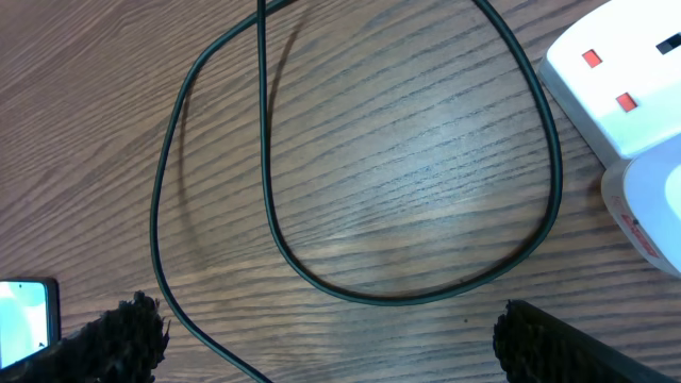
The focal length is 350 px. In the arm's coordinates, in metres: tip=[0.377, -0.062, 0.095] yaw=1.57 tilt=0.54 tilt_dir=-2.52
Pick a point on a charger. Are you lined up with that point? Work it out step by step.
Charger: at (611, 64)
Spot straight below the gripper: (400, 253)
Gap right in the image ~ 0.089 m
Gap up in the image ~ 0.086 m
Image right, in the arm's axes = (cos(yaw), sin(yaw)) = (cos(1.57), sin(1.57)) = (0.001, 1.000)
Image up, in the arm's axes = (-sin(yaw), cos(yaw)) = (-1.000, 0.001)
Move = gap right * image right + gap up * image up = 0.089 * (0.001, 1.000) + 0.086 * (-1.000, 0.001) = (-0.086, 0.089) m
Target = tip + move = (0.377, -0.062) + (-0.086, 0.089) = (0.291, 0.027) m
Distance to move = sqrt((-0.086)**2 + 0.089**2) = 0.124 m
Lined up (within 0.02 m)? 0.124 >= 0.02, so no
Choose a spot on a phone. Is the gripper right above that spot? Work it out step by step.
Phone: at (29, 294)
Spot straight below the gripper: (400, 253)
Gap right in the image ~ -0.323 m
Gap up in the image ~ -0.056 m
Image right, in the arm's axes = (cos(yaw), sin(yaw)) = (cos(1.57), sin(1.57)) = (0.001, 1.000)
Image up, in the arm's axes = (-sin(yaw), cos(yaw)) = (-1.000, 0.001)
Move = gap right * image right + gap up * image up = -0.323 * (0.001, 1.000) + (-0.056) * (-1.000, 0.001) = (0.056, -0.323) m
Target = tip + move = (0.377, -0.062) + (0.056, -0.323) = (0.433, -0.385) m
Distance to move = sqrt(0.056**2 + (-0.323)**2) = 0.328 m
Lined up (within 0.02 m)? 0.328 >= 0.02, so no
